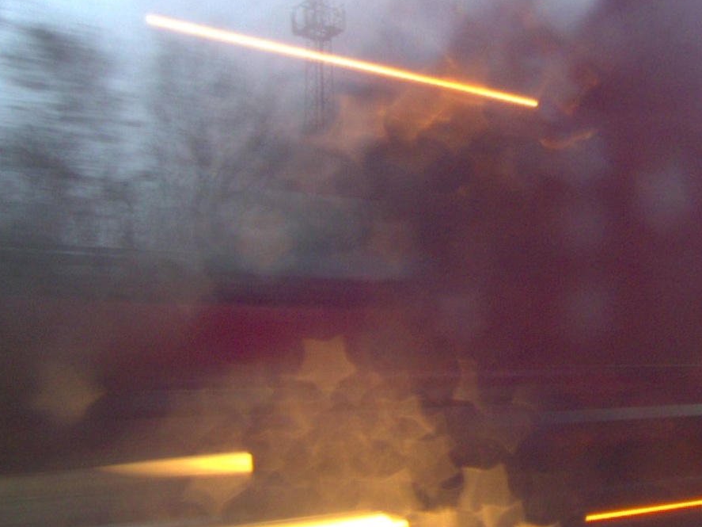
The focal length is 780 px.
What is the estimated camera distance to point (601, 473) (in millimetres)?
3690

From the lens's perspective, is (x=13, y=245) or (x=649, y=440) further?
(x=13, y=245)

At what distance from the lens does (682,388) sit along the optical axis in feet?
12.9

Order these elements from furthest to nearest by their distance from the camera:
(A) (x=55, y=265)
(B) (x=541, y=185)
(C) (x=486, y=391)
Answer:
(A) (x=55, y=265), (B) (x=541, y=185), (C) (x=486, y=391)

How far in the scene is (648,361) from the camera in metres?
3.95

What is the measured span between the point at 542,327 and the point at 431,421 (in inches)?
26.6

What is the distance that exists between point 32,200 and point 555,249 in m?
9.41

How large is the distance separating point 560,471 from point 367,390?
1.04m

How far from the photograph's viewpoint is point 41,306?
11.4 m

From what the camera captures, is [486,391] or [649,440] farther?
[649,440]

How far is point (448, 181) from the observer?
548 cm

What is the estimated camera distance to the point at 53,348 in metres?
11.8

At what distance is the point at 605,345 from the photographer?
12.5 feet

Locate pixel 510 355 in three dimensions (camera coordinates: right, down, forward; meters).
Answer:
(0.75, 0.42, 3.61)

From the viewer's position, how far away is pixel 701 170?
4286 millimetres

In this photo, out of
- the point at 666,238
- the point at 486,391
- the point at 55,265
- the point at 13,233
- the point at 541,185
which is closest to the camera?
the point at 486,391

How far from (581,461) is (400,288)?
1190mm

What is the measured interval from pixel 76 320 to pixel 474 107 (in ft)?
27.4

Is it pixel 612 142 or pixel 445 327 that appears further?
pixel 612 142

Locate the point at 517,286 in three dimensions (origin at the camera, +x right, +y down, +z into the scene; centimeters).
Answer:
(77, 10, 358)

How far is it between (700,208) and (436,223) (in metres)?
2.06

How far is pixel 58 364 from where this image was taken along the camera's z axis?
11706 millimetres

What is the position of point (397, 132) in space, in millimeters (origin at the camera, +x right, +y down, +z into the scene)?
(308, -805, 5152)
